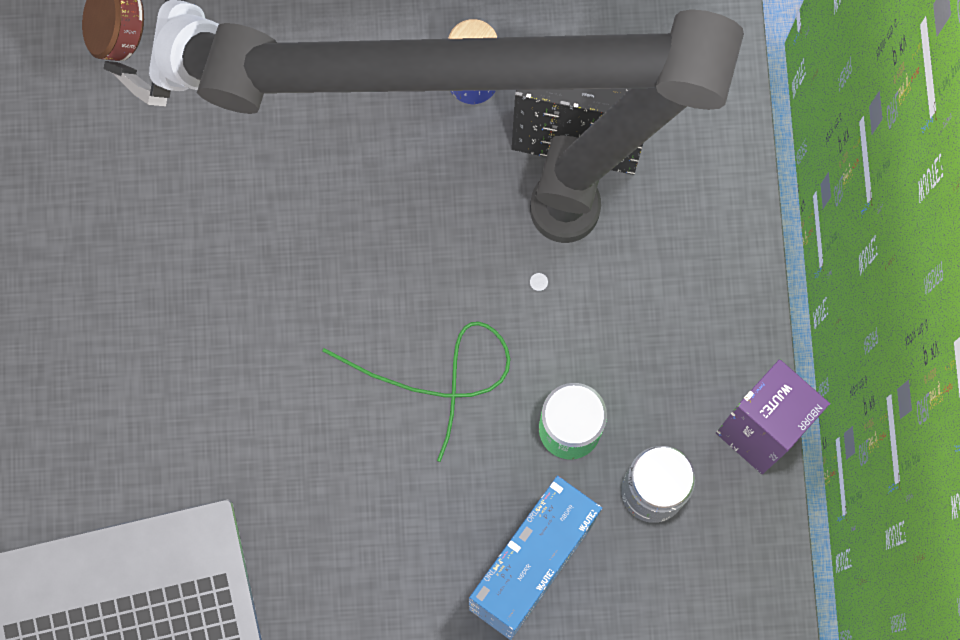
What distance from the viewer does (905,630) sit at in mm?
2682

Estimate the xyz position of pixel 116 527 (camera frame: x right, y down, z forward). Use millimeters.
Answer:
(-424, 242, 2351)

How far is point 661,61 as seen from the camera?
1.815m

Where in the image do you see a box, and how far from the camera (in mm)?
(772, 417), 2188 mm

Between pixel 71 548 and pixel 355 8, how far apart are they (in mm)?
742

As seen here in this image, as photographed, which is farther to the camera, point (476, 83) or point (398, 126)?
point (398, 126)

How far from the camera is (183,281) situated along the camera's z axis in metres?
2.424

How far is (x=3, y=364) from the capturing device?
2402mm

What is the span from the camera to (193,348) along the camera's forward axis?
2.407 metres

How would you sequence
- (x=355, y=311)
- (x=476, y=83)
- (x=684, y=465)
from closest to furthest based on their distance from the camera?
1. (x=476, y=83)
2. (x=684, y=465)
3. (x=355, y=311)

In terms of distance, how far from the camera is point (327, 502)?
2370mm

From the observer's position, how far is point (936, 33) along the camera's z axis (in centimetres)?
234.4

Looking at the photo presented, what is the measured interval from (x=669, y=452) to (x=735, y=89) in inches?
19.64

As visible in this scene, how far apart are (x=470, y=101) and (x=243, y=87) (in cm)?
52.7

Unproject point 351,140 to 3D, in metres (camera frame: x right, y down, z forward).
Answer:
(-0.157, -0.219, 2.461)

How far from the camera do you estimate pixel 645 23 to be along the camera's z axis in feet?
8.179

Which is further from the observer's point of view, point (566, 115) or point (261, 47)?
point (566, 115)

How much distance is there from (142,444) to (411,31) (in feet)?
1.980
